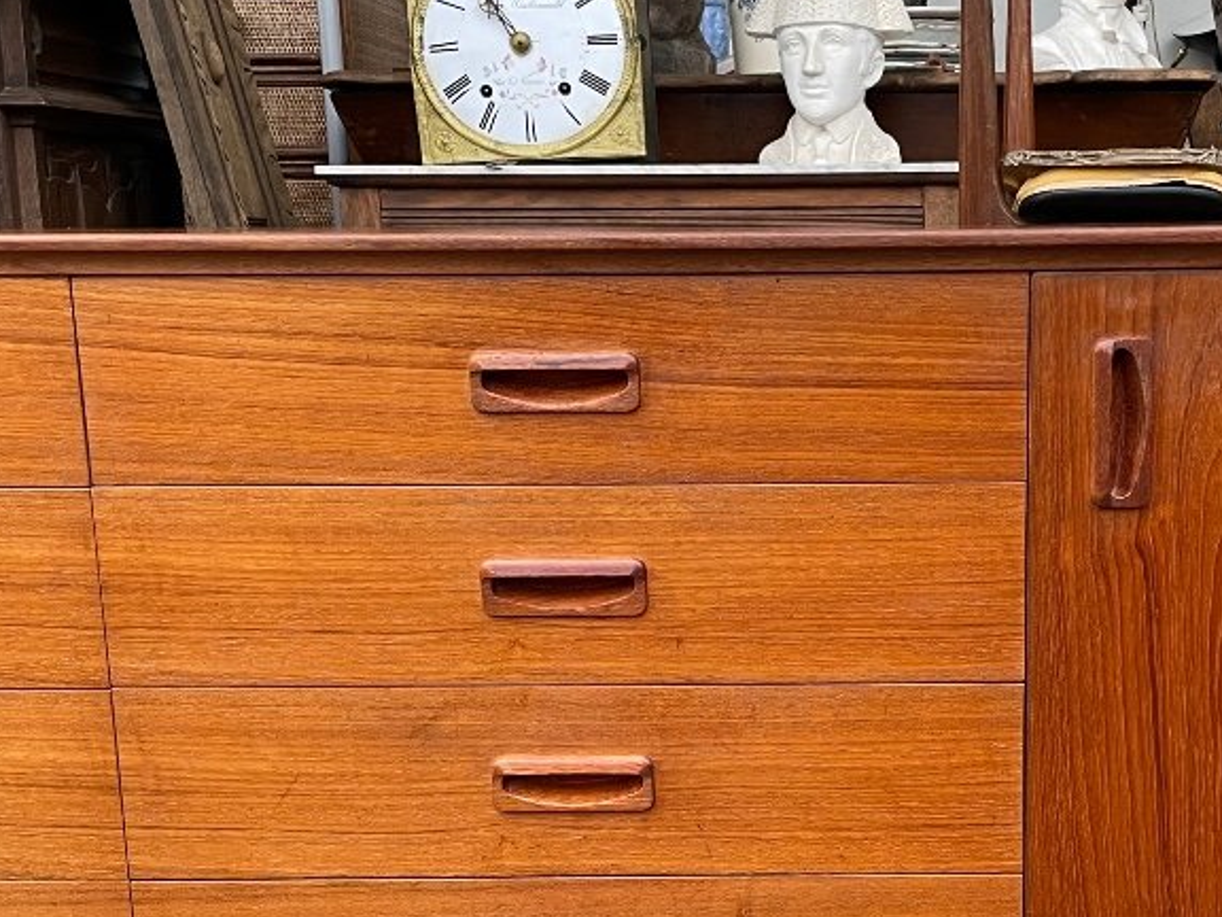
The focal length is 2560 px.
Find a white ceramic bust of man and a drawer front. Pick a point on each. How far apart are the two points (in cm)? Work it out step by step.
White ceramic bust of man: pixel (830, 68), depth ≈ 244.3 cm
Drawer front: pixel (552, 383), depth ≈ 180.3 cm
Offset across the image ≈ 41.5 cm
Depth offset = 244.3 - 180.3 = 64.0 cm
Straight-line distance = sqrt(offset across the image^2 + depth offset^2) = sqrt(41.5^2 + 64.0^2) = 76.3 cm
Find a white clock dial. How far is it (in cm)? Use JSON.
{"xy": [525, 43], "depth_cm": 234.5}
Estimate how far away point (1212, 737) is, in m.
1.83
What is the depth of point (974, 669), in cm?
183.6
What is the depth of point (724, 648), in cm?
183.3
